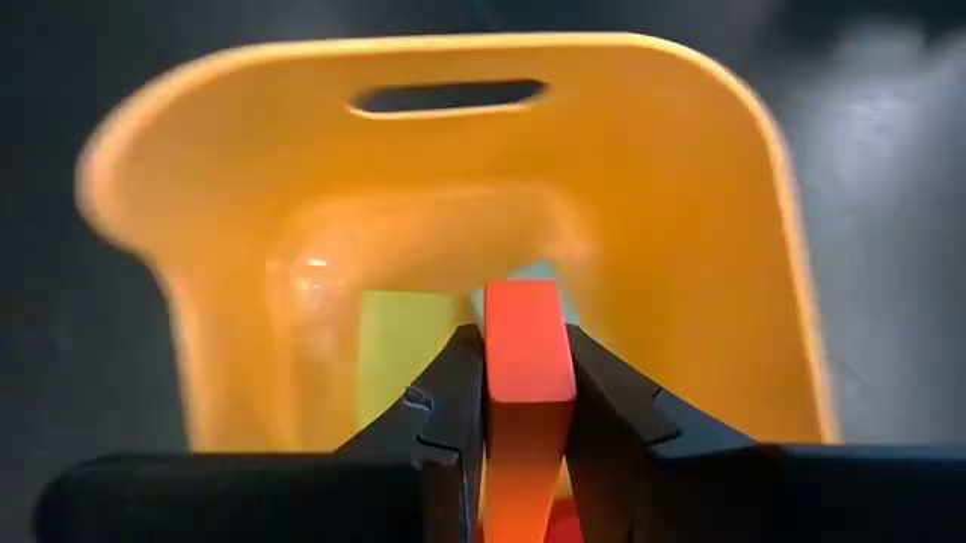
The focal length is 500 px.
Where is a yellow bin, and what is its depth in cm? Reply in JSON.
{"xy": [290, 201], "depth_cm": 14.6}
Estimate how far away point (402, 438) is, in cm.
6.2
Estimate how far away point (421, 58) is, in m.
0.095
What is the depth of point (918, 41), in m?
0.231
